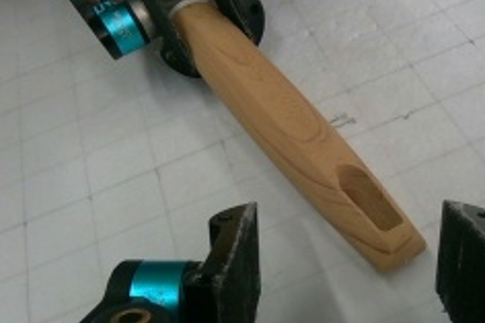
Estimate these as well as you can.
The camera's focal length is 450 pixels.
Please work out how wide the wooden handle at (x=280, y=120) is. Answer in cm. 1.9
